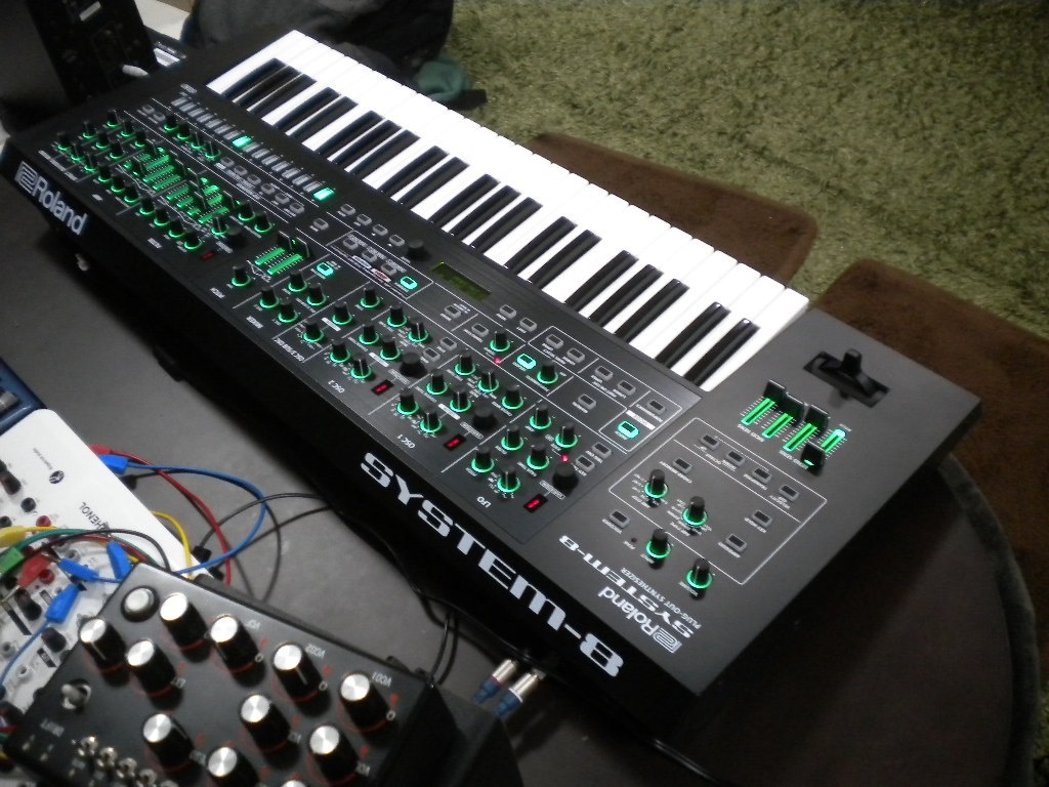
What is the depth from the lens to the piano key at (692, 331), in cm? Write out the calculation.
Edges: (661, 363), (723, 306)
Actual size across the line of sight ≈ 6.5 cm
Size in pixels = √((723 - 661)² + (363 - 306)²) = 84 px
Focal length ≈ 1060 px
Distance = focal length × actual size / size in pixels = 1060 × 6.5 / 84 = 82.0 cm
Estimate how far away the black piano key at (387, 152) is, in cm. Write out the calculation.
Edges: (353, 175), (412, 134)
Actual size across the line of sight ≈ 6.8 cm
Size in pixels = √((412 - 353)² + (175 - 134)²) = 72 px
Distance = focal length × actual size / size in pixels = 1060 × 6.8 / 72 = 100.1 cm
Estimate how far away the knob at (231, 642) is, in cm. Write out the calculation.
Edges: (218, 617), (250, 668)
Actual size across the line of sight ≈ 3.2 cm
Size in pixels = √((250 - 218)² + (668 - 617)²) = 60 px
Distance = focal length × actual size / size in pixels = 1060 × 3.2 / 60 = 56.5 cm
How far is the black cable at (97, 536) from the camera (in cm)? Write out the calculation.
Edges: (38, 527), (168, 557)
Actual size across the line of sight ≈ 8.9 cm
Size in pixels = √((168 - 38)² + (557 - 527)²) = 133 px
Distance = focal length × actual size / size in pixels = 1060 × 8.9 / 133 = 70.9 cm
